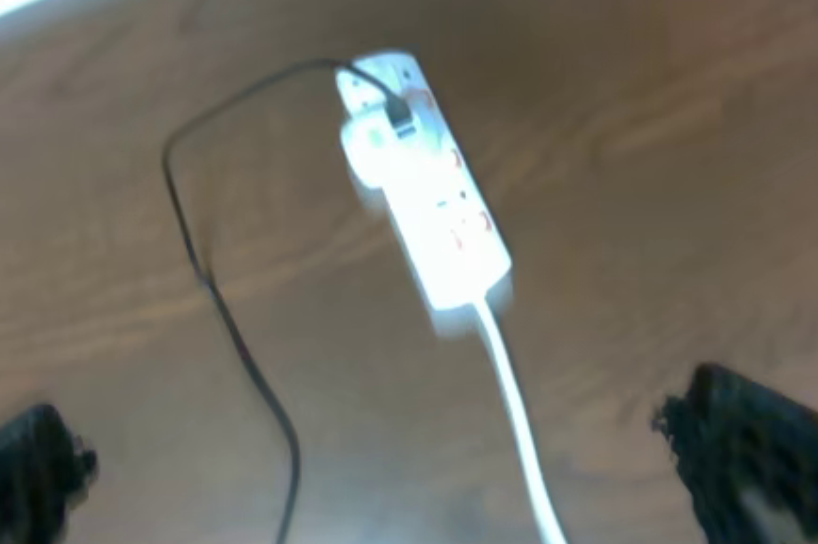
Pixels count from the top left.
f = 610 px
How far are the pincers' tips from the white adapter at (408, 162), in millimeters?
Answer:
366
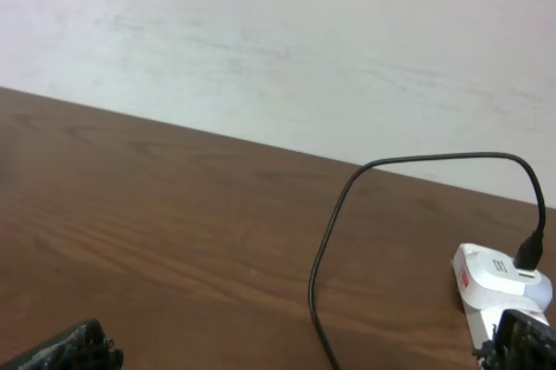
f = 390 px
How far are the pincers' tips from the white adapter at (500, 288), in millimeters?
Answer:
284
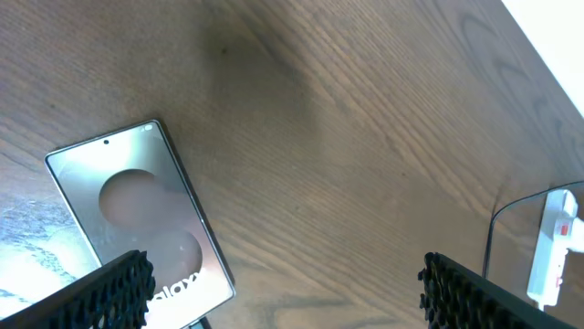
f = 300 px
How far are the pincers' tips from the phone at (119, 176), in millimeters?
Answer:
182
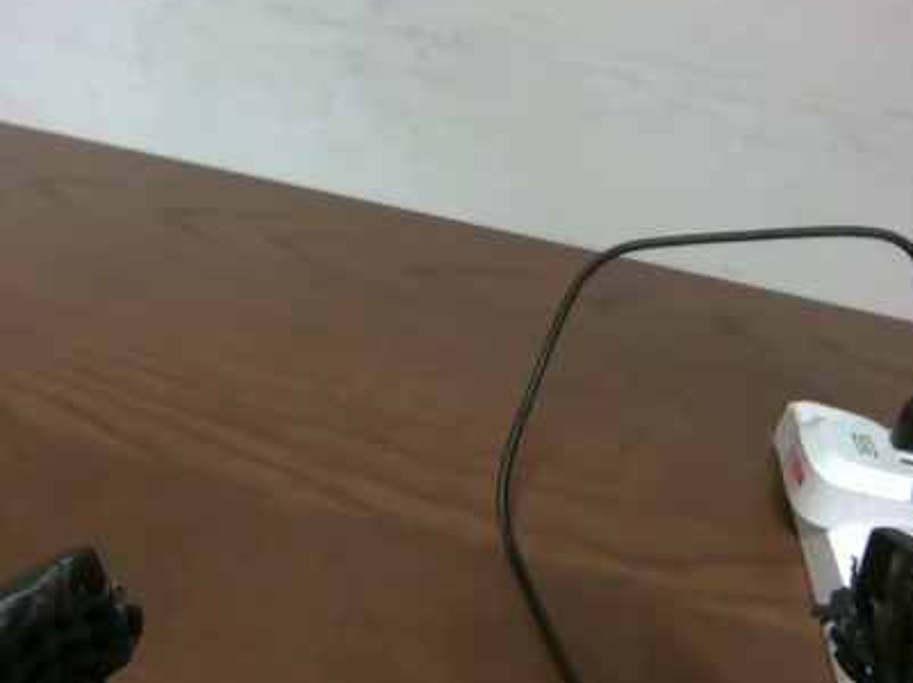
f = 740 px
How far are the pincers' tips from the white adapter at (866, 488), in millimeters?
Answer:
284
